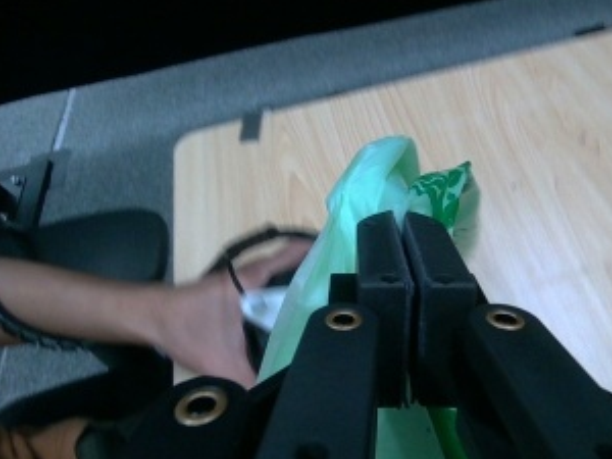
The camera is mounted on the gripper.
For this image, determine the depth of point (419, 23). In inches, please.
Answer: About 58.5 inches
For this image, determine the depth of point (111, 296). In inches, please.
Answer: About 12.5 inches
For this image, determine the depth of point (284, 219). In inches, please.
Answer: About 16.3 inches
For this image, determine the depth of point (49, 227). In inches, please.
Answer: About 17.3 inches
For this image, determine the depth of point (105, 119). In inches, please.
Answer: About 60.8 inches
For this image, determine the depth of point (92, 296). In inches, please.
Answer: About 12.5 inches
